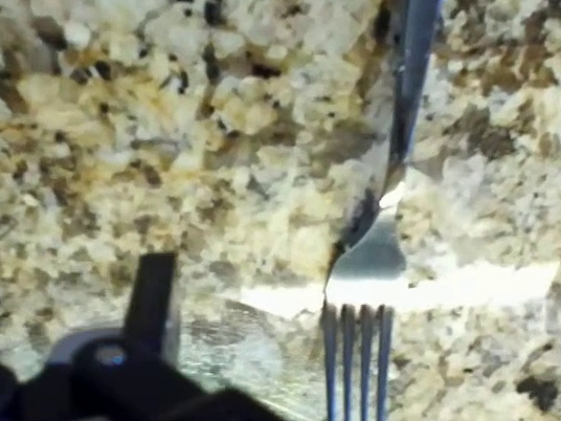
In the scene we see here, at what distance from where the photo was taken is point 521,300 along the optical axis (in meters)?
0.263

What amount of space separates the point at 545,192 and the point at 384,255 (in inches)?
2.17

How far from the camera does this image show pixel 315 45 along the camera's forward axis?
0.709 feet

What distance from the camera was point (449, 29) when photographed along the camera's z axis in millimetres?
221

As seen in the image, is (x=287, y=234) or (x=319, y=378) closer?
(x=287, y=234)

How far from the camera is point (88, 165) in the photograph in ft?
0.720

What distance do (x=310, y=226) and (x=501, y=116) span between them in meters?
0.066

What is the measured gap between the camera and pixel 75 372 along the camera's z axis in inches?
4.34

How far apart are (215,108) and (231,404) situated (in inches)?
5.30

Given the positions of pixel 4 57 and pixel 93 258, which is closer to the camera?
pixel 4 57

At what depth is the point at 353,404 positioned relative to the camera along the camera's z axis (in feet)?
0.876

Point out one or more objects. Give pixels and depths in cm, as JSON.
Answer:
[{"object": "loose fork", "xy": [411, 84], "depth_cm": 22.5}]

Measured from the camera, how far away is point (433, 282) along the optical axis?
254mm

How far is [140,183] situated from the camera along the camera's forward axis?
0.735 feet

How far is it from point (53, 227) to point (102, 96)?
0.140 ft

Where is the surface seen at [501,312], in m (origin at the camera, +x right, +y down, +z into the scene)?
(0.075, 0.035, 0.264)

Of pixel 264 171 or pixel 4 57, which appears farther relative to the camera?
pixel 264 171

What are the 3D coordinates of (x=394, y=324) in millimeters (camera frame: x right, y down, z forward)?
(38, 38, 259)
